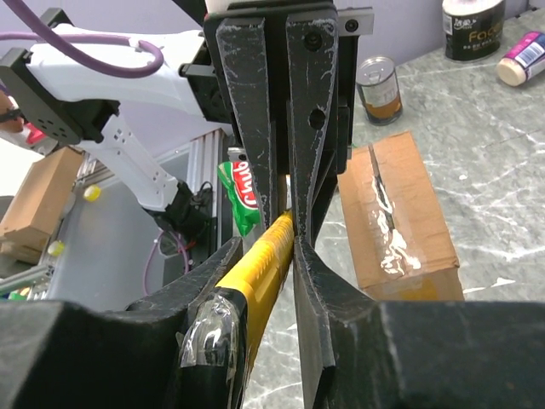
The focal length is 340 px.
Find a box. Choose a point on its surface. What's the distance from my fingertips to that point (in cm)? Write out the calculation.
Where the fingertips would meet: pixel (266, 244), depth: about 14.9 cm
Box: pixel (404, 253), depth: about 37.5 cm
Forward = object depth - fingertip depth = 37.5 - 14.9 = 22.6 cm
Right of the fingertips: about 14.6 cm
Down from the fingertips: about 3.9 cm
Total distance = sqrt(forward^2 + right^2 + down^2) = sqrt(22.6^2 + 14.6^2 + 3.9^2) = 27.2 cm
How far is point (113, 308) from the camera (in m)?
0.717
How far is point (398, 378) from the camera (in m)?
0.031
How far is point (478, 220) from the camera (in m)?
0.498
